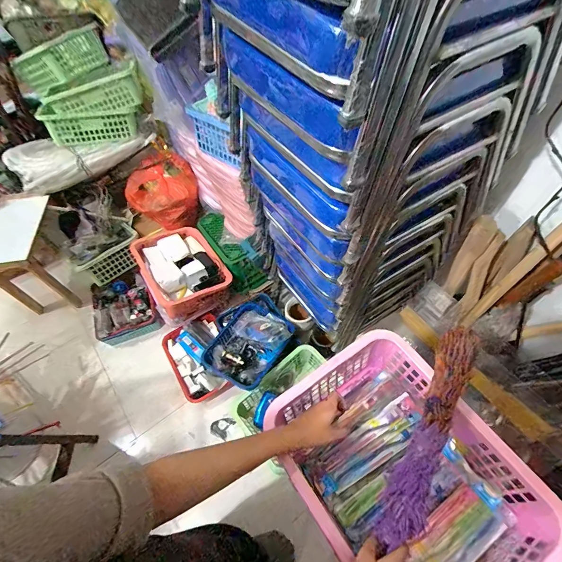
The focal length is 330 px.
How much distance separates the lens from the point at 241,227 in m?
1.493

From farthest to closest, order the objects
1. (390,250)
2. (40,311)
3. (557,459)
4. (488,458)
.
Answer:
(40,311) > (557,459) > (390,250) > (488,458)

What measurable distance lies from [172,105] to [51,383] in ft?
4.396

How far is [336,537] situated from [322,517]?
0.029 metres

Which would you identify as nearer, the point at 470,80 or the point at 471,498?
the point at 470,80

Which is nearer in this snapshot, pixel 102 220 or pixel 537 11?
pixel 537 11

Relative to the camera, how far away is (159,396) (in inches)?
58.87

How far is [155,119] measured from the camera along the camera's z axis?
4.778 ft

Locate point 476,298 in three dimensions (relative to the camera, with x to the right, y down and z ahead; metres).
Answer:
(0.616, 0.056, 1.049)

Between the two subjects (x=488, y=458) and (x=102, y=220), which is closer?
(x=488, y=458)

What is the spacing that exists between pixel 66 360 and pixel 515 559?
1729 mm

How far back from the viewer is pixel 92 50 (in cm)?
151.5

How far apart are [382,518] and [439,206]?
1.967 feet

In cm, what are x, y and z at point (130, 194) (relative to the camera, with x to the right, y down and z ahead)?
(-74.6, -42.9, 165.1)

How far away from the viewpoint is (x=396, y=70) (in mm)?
353

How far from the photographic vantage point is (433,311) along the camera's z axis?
3.763 ft

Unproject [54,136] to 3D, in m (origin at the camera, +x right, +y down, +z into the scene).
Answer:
(-1.038, -0.662, 1.523)

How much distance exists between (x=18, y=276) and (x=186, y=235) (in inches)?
36.96

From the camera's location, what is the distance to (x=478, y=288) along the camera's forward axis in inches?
40.99

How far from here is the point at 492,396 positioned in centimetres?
115.9

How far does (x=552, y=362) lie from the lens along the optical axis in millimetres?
1068

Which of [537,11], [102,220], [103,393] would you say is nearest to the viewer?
[537,11]

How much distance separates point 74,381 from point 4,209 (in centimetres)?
85.5
